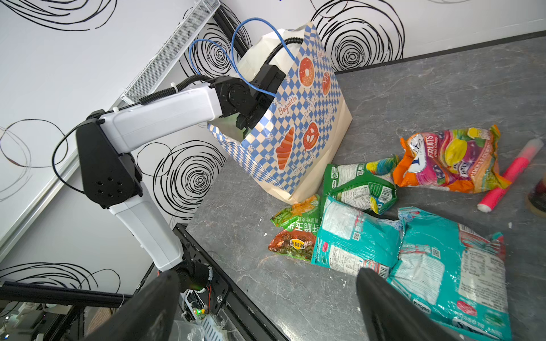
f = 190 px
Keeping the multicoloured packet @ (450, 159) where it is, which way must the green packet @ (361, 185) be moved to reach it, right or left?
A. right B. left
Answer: A.
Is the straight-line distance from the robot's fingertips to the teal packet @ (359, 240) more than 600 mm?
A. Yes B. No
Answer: B.
